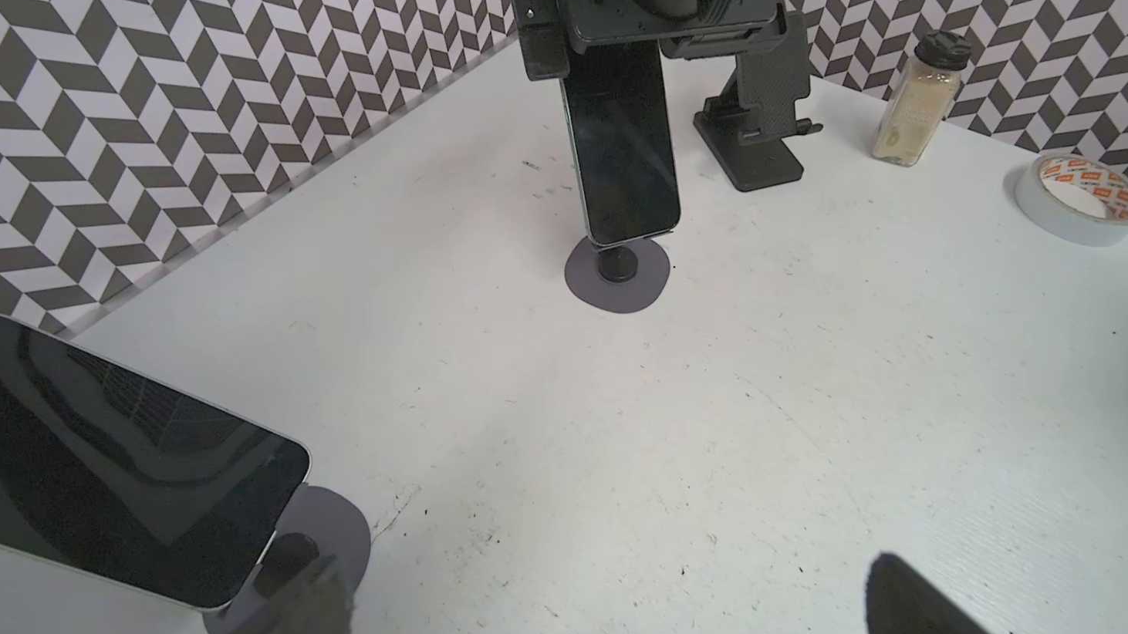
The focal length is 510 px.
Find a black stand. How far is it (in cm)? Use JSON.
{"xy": [750, 100], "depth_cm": 44.6}
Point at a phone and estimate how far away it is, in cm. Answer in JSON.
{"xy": [19, 441], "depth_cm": 20.8}
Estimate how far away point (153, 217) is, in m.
0.43
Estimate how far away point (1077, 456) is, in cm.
33.7
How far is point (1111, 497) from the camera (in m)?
0.32
